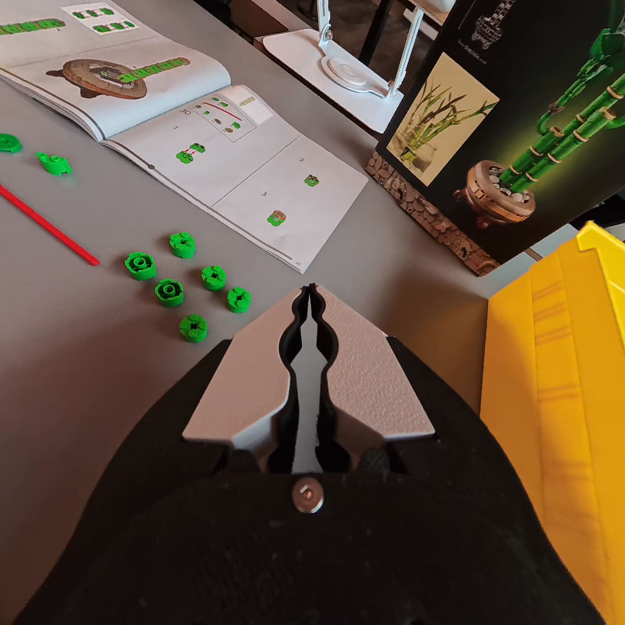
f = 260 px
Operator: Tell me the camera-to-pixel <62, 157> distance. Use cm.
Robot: 18.6 cm.
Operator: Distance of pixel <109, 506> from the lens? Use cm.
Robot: 5.2 cm.
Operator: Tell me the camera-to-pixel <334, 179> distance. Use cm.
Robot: 29.4 cm.
